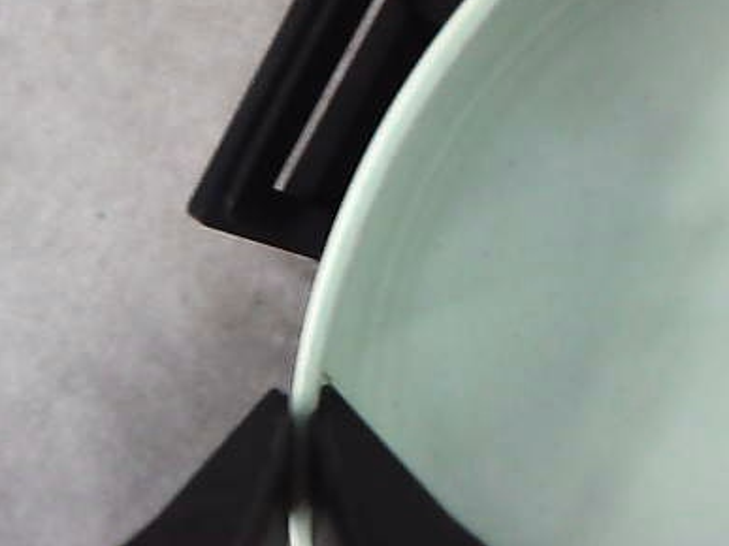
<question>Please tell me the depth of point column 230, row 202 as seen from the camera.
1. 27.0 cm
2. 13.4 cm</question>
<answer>1.</answer>
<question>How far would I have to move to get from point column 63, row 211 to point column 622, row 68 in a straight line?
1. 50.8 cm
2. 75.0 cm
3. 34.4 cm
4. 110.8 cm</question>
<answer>3.</answer>
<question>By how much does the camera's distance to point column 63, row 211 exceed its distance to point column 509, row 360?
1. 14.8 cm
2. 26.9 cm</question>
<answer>2.</answer>
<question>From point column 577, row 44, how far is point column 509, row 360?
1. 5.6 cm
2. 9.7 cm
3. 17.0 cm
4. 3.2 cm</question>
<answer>1.</answer>
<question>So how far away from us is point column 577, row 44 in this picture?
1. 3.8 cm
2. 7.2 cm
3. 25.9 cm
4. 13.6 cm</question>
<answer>4.</answer>
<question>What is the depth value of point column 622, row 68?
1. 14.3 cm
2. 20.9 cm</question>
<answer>1.</answer>
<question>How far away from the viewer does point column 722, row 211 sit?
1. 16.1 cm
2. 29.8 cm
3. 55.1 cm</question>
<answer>1.</answer>
